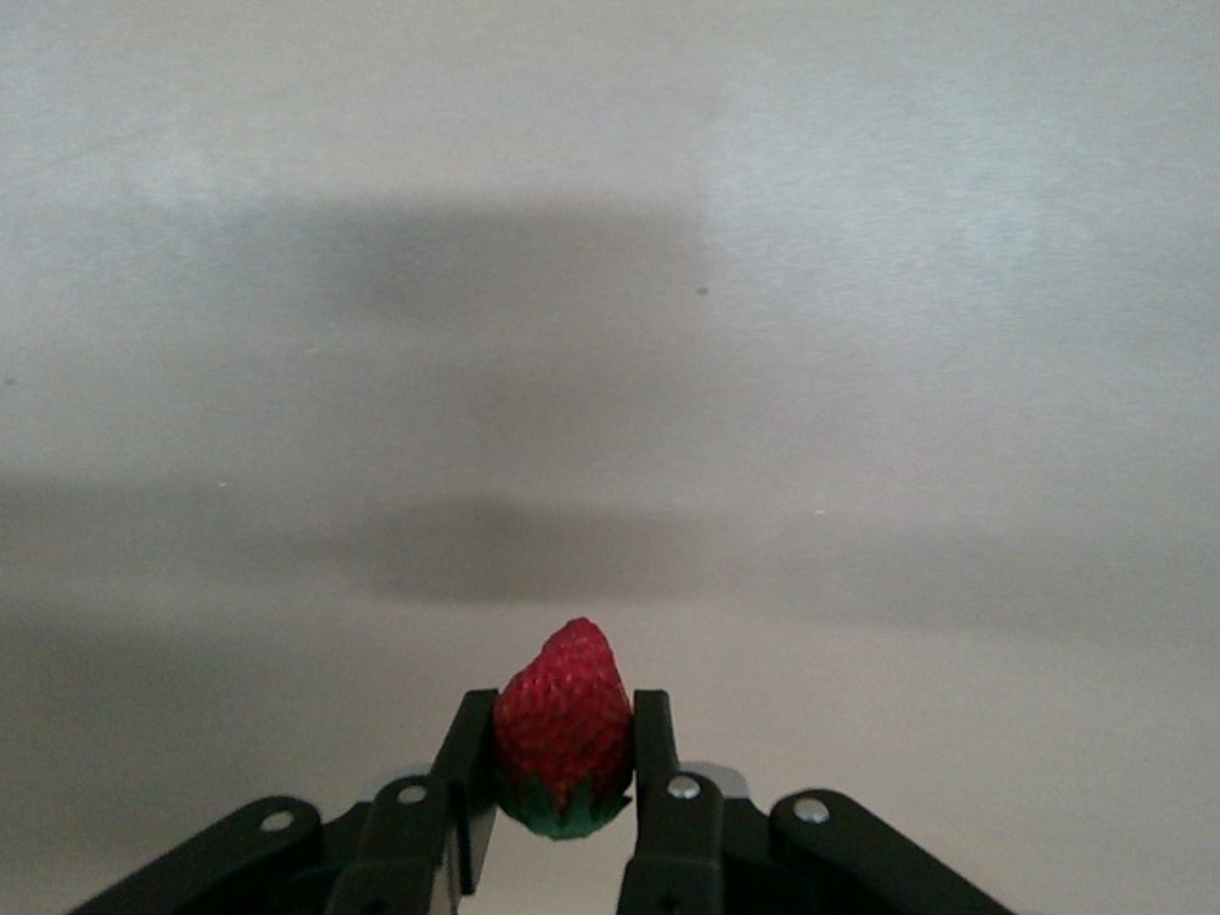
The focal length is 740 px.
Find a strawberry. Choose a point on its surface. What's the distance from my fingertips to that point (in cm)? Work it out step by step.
Where the fingertips would meet: at (566, 729), depth: about 16.4 cm
Strawberry: at (561, 715), depth: about 13.5 cm
Ahead = object depth - fingertip depth = 13.5 - 16.4 = -2.9 cm
Right of the fingertips: about 0.1 cm
Down from the fingertips: about -1.3 cm
Straight-line distance = sqrt(ahead^2 + right^2 + down^2) = sqrt((-2.9)^2 + 0.1^2 + (-1.3)^2) = 3.2 cm
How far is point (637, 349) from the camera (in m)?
0.224
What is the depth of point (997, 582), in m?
0.236
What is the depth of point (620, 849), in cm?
28.3
